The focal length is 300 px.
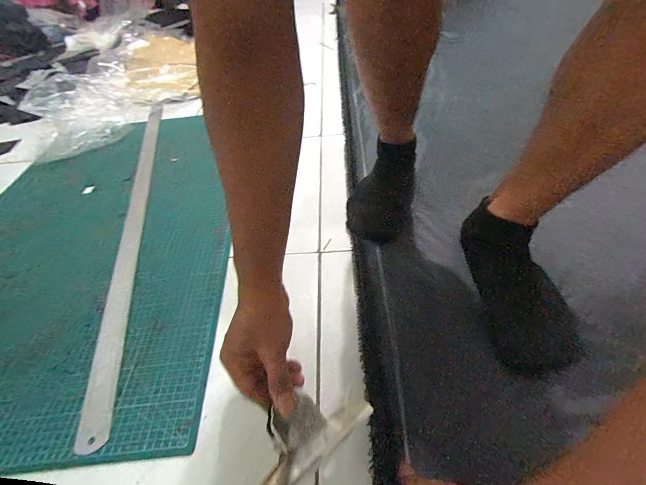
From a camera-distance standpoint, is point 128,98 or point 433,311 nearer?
point 433,311

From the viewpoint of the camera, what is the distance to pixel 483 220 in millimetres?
470

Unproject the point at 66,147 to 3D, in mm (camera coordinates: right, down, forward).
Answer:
(-698, -260, 824)

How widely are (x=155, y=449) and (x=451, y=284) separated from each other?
43.7 centimetres

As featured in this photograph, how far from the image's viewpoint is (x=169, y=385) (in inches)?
15.57

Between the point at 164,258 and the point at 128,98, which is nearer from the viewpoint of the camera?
the point at 164,258

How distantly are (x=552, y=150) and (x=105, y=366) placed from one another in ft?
2.060

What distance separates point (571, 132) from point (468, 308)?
240 millimetres

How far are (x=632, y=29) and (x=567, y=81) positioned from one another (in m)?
0.056

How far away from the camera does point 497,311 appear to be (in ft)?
1.323

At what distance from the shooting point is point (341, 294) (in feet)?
1.544

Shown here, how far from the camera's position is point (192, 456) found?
34.3 cm

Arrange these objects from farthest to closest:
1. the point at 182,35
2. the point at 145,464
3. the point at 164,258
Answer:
the point at 182,35 → the point at 164,258 → the point at 145,464

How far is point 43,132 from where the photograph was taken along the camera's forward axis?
0.870 m

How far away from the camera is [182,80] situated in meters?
1.067

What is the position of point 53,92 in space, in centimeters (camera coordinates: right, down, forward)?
(-71.7, -40.0, 80.6)

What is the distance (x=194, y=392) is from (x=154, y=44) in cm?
147.9

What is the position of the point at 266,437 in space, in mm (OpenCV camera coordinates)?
(-66, 228, 355)

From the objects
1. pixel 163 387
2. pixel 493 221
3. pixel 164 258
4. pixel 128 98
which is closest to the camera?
pixel 163 387

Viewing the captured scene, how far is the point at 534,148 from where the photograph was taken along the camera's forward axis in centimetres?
35.9

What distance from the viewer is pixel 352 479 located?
0.318 metres

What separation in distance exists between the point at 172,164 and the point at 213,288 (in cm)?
42.6

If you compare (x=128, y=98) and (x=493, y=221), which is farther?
(x=128, y=98)
